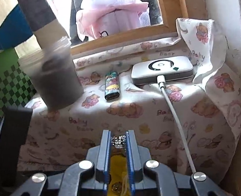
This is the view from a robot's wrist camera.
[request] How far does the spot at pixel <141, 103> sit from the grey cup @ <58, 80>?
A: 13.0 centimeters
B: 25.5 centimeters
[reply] A
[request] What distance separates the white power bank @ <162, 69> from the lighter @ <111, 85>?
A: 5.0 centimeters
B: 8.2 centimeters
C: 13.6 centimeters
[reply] B
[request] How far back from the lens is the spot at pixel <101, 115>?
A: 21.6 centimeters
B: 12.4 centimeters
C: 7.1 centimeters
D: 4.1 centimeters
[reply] A
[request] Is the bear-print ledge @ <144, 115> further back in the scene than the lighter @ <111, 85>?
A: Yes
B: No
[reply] B
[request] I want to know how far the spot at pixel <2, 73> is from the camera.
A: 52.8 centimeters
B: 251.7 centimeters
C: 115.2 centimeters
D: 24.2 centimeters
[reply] D
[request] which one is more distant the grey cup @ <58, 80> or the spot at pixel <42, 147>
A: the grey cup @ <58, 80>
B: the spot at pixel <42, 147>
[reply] B
